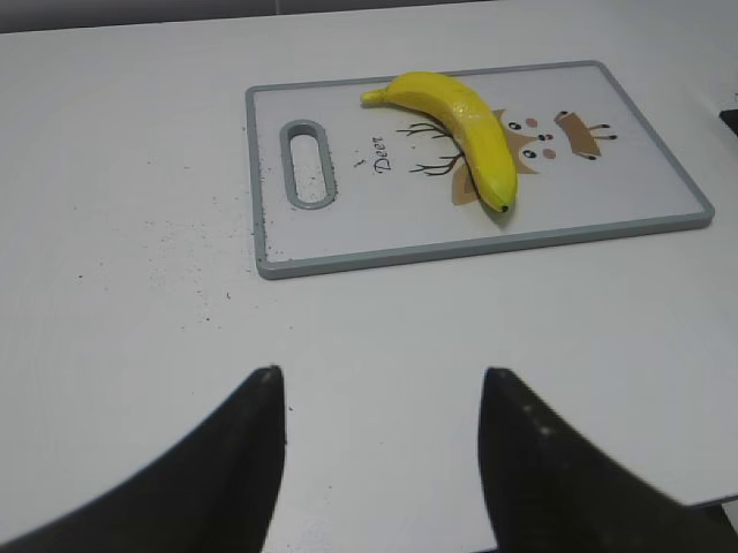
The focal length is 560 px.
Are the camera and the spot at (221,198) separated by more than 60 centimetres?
no

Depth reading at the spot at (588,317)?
39.2 centimetres

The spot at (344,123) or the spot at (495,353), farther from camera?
the spot at (344,123)

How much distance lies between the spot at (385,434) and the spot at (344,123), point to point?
29.1 centimetres

